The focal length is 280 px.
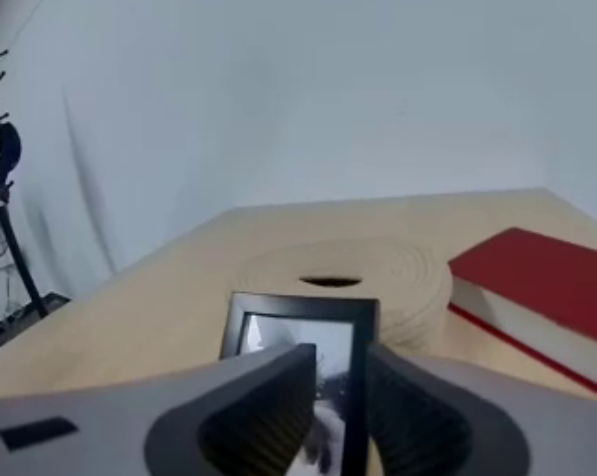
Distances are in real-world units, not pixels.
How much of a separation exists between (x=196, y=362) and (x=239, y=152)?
737 millimetres

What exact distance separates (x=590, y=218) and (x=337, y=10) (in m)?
0.81

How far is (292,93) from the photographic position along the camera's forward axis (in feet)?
2.48

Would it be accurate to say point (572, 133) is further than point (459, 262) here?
Yes

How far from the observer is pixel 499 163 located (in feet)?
1.99

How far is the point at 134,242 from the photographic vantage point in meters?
1.35

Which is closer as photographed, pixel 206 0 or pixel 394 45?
pixel 394 45

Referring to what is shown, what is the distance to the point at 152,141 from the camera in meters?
1.04

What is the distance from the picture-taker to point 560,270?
0.23m

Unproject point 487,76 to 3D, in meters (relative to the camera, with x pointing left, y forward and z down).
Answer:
(-0.470, 0.534, -0.406)

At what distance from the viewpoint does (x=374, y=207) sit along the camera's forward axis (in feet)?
2.31

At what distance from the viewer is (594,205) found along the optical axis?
527 millimetres

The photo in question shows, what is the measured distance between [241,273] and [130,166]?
1.16 metres

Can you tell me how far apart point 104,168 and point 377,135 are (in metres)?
1.29

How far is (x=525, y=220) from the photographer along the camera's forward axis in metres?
0.45

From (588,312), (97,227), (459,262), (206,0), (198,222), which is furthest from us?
(97,227)

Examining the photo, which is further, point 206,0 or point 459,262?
point 206,0

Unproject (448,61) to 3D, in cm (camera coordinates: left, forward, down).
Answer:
(-37.4, 56.0, -44.8)

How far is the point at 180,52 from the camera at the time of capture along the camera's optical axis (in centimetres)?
83.9

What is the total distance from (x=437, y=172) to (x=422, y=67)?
288mm

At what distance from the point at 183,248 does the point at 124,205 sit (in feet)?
2.71

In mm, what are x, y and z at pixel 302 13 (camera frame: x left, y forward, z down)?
(7, 648, -634)

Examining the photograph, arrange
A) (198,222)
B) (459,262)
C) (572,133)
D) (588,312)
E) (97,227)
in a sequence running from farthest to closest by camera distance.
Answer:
(97,227)
(198,222)
(572,133)
(459,262)
(588,312)
